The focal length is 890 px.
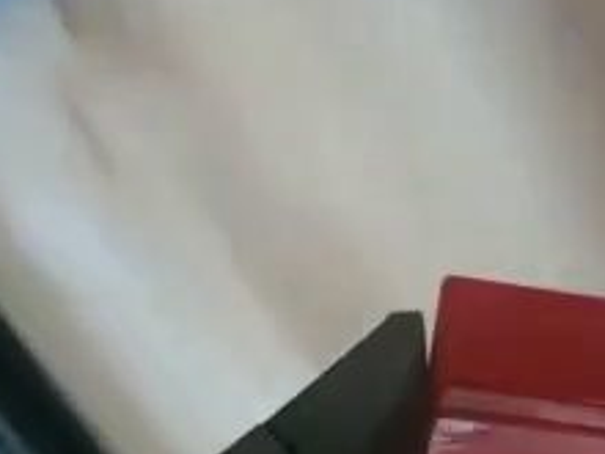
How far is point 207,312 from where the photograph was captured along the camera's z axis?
246 mm

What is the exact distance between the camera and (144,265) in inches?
9.85

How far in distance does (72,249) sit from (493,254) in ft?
0.415

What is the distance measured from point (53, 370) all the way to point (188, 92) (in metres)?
0.125

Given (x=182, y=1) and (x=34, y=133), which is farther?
(x=34, y=133)

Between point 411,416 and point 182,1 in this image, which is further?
point 182,1

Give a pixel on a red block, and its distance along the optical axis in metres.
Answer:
[562,433], 0.100 metres

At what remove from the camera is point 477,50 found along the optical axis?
0.166m

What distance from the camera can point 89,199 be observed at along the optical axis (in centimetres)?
24.9

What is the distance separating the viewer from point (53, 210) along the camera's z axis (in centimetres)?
25.9

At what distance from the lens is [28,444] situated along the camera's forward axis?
30.2 cm

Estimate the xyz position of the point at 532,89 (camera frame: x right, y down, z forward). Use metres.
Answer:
(0.044, -0.026, 0.164)

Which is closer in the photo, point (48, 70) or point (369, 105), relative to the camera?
point (369, 105)

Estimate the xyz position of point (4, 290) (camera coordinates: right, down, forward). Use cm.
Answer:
(-8.6, 1.8, 29.1)

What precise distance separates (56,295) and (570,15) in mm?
180

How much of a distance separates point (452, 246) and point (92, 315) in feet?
0.406

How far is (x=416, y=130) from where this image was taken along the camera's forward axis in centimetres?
18.3

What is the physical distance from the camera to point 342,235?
0.681 ft
